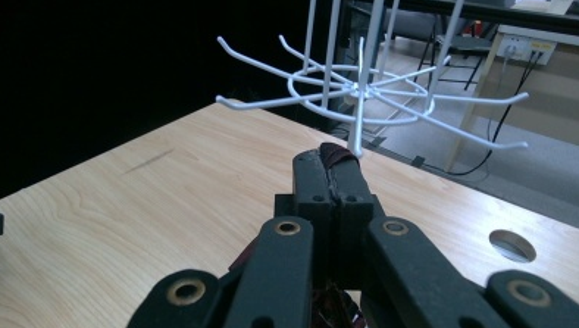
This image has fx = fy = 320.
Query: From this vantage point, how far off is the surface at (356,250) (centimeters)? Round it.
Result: 8 centimeters.
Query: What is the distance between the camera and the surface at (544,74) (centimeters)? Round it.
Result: 114 centimeters.
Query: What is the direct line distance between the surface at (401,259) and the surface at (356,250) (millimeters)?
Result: 22 millimeters.
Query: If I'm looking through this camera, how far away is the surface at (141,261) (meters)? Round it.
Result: 0.34 meters.
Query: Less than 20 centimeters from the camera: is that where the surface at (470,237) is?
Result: Nope.
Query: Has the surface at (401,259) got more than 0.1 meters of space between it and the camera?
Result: Nope.
